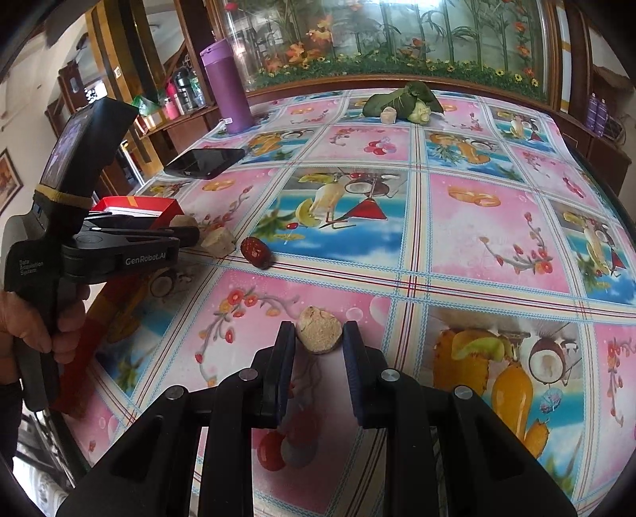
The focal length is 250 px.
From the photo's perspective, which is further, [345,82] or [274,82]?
[274,82]

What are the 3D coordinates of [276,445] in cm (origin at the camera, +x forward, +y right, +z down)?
(9.4, -1.9, 8.7)

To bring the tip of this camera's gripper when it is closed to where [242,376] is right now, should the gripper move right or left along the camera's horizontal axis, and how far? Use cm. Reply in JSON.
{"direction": "left", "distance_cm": 2.6}

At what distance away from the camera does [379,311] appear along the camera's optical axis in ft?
0.443

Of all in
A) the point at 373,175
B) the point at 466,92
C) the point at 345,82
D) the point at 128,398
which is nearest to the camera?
the point at 128,398

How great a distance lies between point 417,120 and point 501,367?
1.178 feet

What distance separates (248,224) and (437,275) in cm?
16.2

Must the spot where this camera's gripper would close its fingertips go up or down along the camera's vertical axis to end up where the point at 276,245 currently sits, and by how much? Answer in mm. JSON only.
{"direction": "up", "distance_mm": 52}

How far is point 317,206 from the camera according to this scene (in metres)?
0.209

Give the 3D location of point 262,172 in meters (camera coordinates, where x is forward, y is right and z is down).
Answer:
(0.274, -0.064, -0.112)

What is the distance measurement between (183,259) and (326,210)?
5.36 inches

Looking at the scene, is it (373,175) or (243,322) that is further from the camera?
(373,175)

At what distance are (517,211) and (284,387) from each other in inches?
9.13

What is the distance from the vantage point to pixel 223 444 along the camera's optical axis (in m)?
0.046

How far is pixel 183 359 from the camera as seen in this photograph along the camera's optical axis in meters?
0.133

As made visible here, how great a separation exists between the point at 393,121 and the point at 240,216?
0.286 metres

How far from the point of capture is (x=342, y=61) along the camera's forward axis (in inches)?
36.72

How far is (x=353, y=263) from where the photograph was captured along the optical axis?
0.161 meters

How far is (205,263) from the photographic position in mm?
189

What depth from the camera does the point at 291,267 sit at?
0.554 feet

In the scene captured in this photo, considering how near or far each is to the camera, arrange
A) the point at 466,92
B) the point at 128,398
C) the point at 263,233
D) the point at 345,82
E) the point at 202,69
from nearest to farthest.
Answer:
the point at 128,398 < the point at 263,233 < the point at 466,92 < the point at 345,82 < the point at 202,69

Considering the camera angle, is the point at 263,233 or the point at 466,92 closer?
the point at 263,233

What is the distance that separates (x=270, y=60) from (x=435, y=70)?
88.8cm

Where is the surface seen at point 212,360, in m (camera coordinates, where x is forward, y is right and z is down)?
(0.131, -0.063, 0.058)

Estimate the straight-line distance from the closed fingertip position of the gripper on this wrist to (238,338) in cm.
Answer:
5.0

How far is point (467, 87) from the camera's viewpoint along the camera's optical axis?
28.64 inches

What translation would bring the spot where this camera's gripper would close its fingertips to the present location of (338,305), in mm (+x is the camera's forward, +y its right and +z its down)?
(13, 12, -13)
